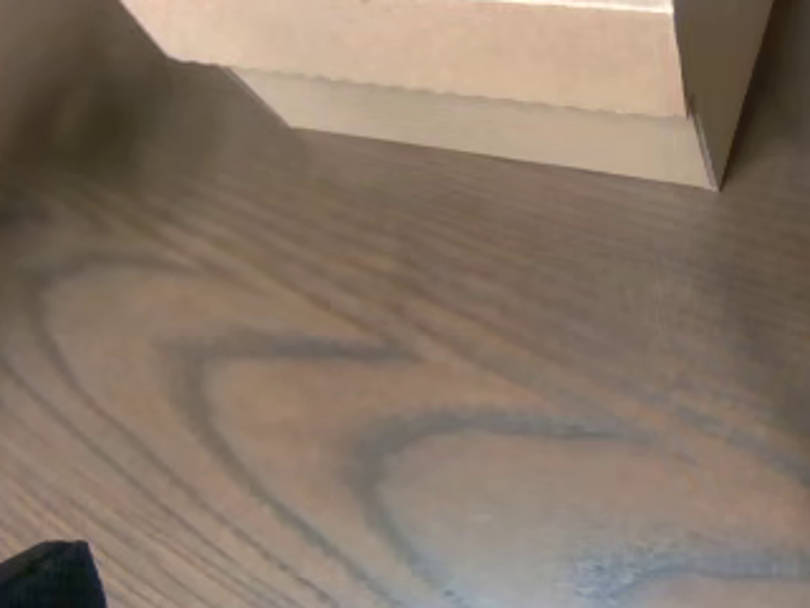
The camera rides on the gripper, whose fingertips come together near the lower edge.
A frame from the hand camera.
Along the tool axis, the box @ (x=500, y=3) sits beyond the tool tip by 0.151 m.
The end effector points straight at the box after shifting 0.003 m to the right and 0.053 m up.
